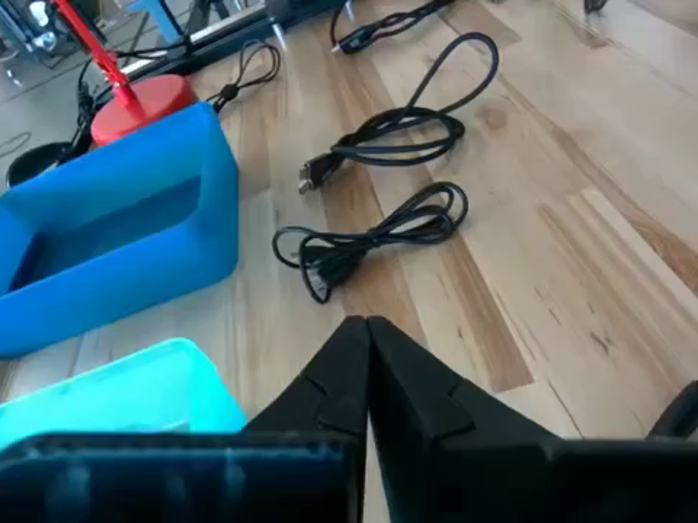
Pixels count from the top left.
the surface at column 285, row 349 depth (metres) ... 0.30
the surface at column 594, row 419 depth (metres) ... 0.22
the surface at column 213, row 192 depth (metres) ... 0.36
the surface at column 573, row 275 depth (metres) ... 0.27
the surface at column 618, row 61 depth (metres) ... 0.38
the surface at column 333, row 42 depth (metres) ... 0.60
